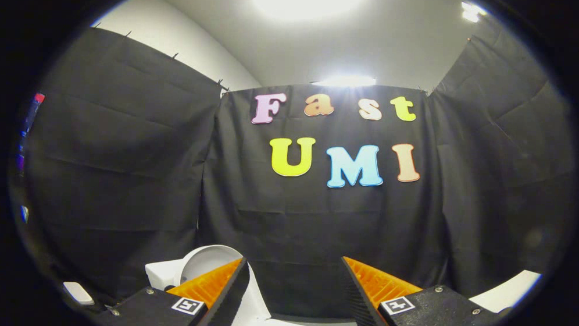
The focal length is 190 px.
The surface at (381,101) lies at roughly 138 centimetres from the camera.
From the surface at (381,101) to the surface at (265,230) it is 148 centimetres.
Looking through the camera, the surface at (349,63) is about 233 centimetres away.
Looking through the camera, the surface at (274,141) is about 144 centimetres away.
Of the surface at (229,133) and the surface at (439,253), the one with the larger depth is the surface at (229,133).
